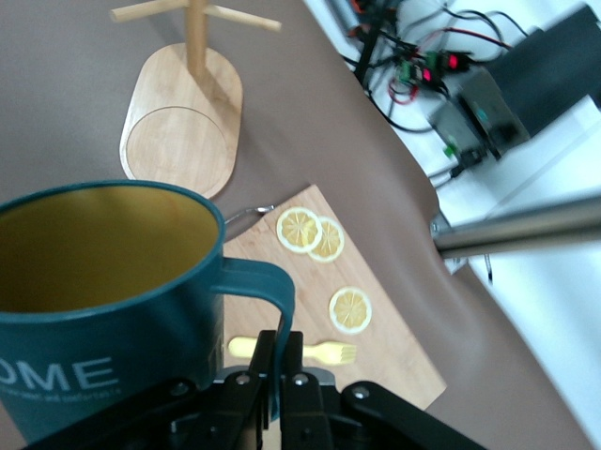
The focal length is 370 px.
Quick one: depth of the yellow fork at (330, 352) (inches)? Approximately 17.5 in.
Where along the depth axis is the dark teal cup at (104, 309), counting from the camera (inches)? Approximately 3.6 in.
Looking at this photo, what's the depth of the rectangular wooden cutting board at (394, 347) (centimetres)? Approximately 47.6 cm.
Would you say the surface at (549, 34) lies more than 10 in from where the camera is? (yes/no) Yes.
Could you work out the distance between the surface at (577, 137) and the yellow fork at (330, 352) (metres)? Approximately 0.605 m.
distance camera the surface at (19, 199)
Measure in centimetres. Approximately 13.2 cm.
